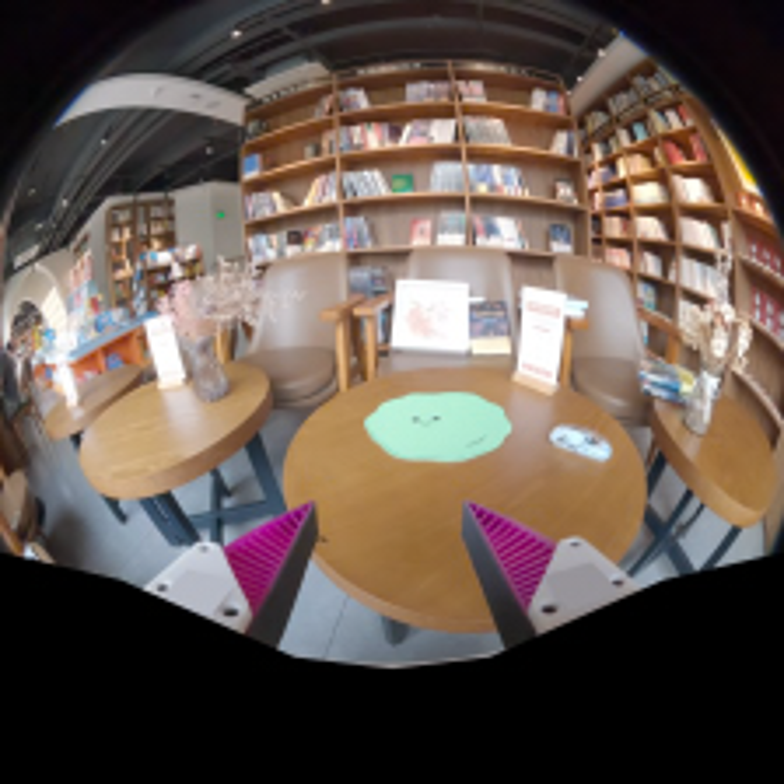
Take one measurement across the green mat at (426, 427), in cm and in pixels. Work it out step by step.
Actual size ≈ 25.0 cm
Endpoints: (365, 427), (509, 427)
Size in the image = 509 − 365 = 144 px
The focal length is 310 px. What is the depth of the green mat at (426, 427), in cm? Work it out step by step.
Distance from the camera = focal length × actual size ÷ size in the image = 310 × 25.0 ÷ 144 = 53.8 cm
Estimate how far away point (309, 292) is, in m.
1.31
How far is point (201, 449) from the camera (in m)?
0.46
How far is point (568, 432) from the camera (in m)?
0.45
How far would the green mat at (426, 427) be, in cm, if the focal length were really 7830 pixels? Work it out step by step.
Distance from the camera = focal length × actual size ÷ size in the image = 7830 × 25.0 ÷ 144 = 1359.4 cm
